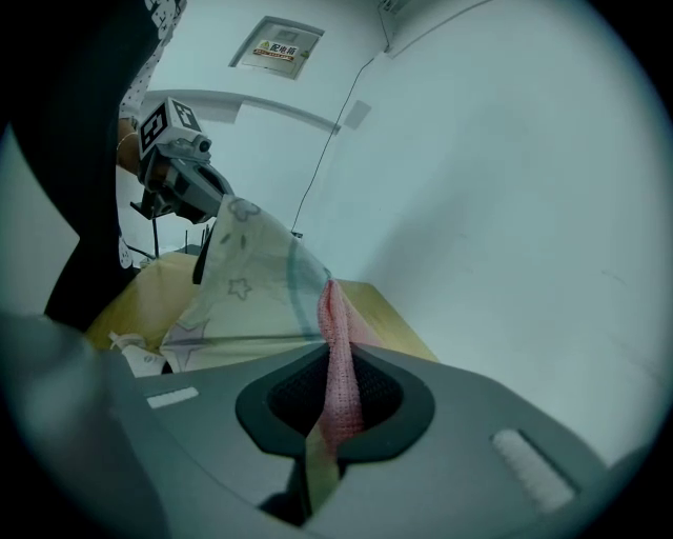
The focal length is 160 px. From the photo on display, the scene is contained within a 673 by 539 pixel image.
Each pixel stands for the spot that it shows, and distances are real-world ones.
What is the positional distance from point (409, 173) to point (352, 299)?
1.408 feet

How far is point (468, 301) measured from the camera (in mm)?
253

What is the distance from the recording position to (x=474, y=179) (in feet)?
0.840

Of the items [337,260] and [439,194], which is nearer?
[439,194]

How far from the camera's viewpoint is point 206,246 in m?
0.158

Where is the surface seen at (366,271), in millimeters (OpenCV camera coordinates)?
(101, 18, 581)

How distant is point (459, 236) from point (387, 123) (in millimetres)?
647

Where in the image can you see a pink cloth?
[339, 331]

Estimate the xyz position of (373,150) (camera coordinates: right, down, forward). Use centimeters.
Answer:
(16.3, -54.6, 63.9)

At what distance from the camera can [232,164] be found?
80.4 centimetres

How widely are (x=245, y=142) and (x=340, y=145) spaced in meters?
0.617

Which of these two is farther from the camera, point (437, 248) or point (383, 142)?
point (383, 142)

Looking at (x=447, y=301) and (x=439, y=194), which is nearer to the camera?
(x=447, y=301)

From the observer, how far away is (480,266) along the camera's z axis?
0.242 meters

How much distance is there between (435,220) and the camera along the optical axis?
34.8 cm

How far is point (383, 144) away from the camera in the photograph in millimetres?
580

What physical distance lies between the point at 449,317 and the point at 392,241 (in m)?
0.276

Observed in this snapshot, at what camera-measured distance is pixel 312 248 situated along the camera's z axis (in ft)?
3.630
